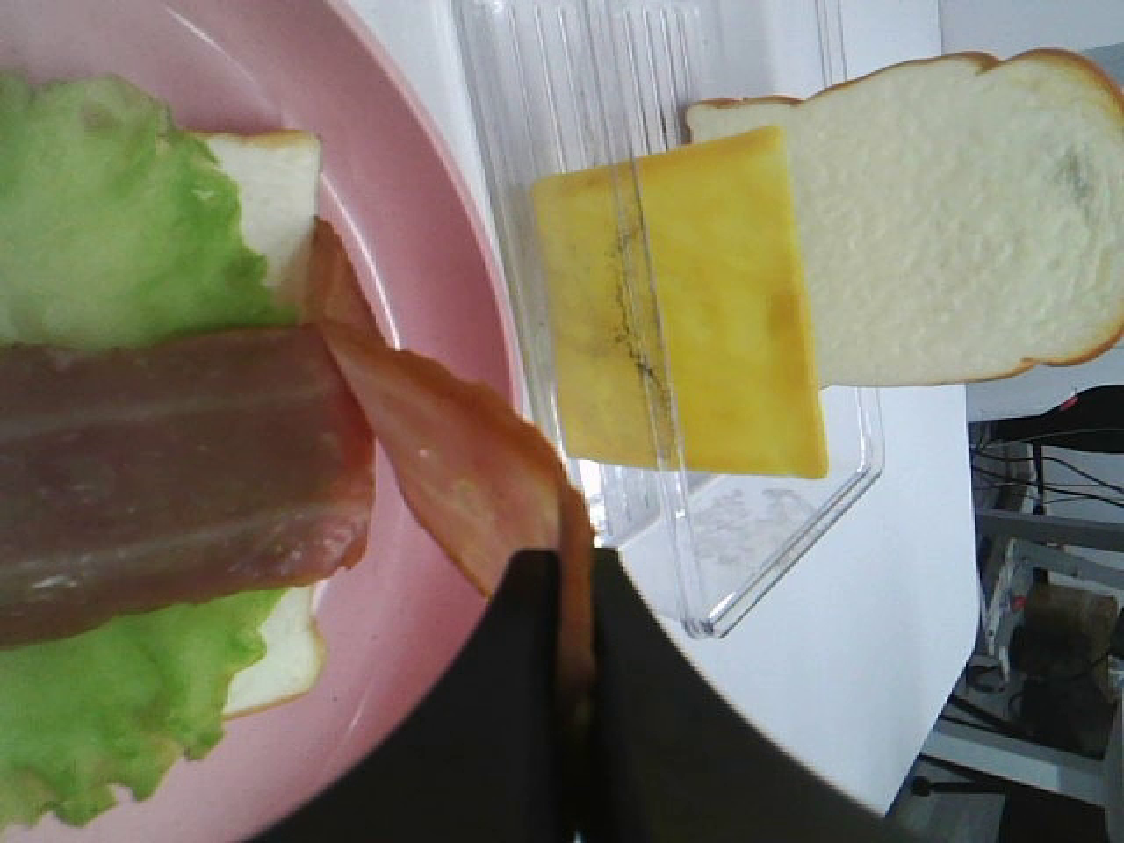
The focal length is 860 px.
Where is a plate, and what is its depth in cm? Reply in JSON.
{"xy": [248, 65], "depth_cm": 16.3}
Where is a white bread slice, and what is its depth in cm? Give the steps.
Location: (958, 180)
Endpoints: (896, 65), (957, 382)
Span in the image = √((957 − 896)² + (382 − 65)²) = 323 px
Physical span ≈ 10.0 cm
Distance = focal length × physical span / span in the image = 860 × 10.0 / 323 = 26.6 cm
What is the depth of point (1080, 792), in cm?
133.8
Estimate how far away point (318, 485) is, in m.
0.152
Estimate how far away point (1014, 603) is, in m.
3.079
